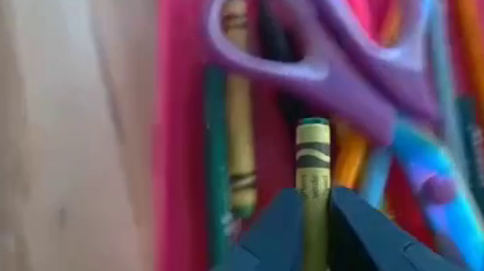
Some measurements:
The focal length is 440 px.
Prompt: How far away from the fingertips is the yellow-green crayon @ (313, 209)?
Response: 1.4 centimetres from the fingertips.

